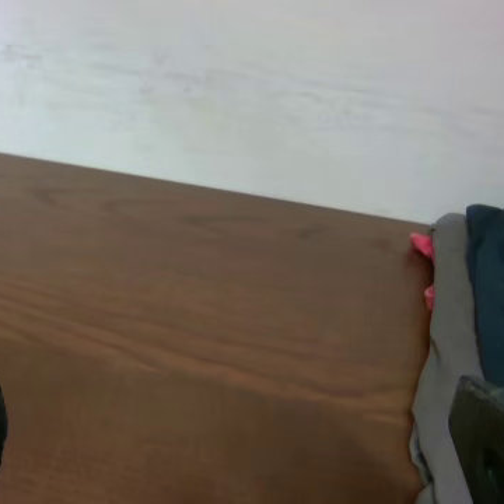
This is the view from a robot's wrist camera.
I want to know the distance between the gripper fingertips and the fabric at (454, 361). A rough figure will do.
11 inches

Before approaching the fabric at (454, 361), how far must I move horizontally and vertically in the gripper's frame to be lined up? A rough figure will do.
right by 6 inches, down by 5 inches

